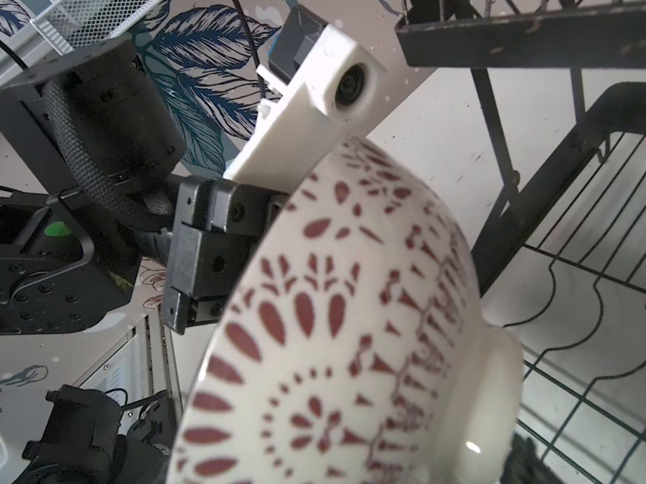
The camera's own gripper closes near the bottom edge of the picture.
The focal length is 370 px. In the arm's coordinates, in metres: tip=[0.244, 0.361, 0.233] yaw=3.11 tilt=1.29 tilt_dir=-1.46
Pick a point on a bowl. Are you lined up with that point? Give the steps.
Bowl: pixel (354, 397)
Going straight down, the gripper lands at: (346, 462)
Error right in the picture ≈ 0.020 m
Error up in the picture ≈ -0.003 m
Picture right, in the arm's axes = (cos(yaw), sin(yaw)) = (cos(3.11), sin(3.11)) = (-1.000, 0.032)
Picture up, in the arm's axes = (-sin(yaw), cos(yaw)) = (-0.032, -1.000)
Move = error right · picture right + error up · picture up = 0.020 · (-1.000, 0.032) + (-0.003) · (-0.032, -1.000) = (-0.020, 0.004) m
Goal = tip + move = (0.244, 0.361) + (-0.020, 0.004) = (0.224, 0.365) m
Distance to move = √((-0.020)² + 0.004²) = 0.02040 m
Lined up (within 0.02 m)? 0.02040 ≥ 0.02, so no
